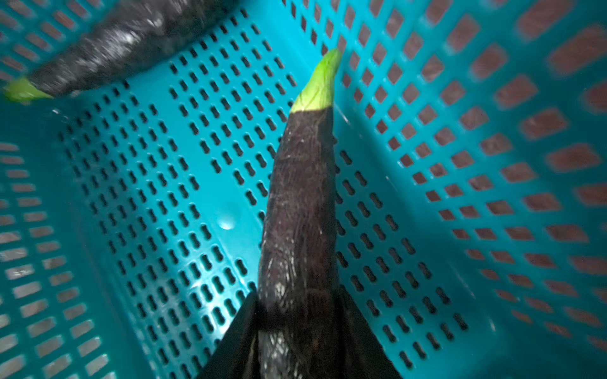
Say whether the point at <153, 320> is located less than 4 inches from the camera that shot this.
No.
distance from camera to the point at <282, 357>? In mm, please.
65 millimeters.
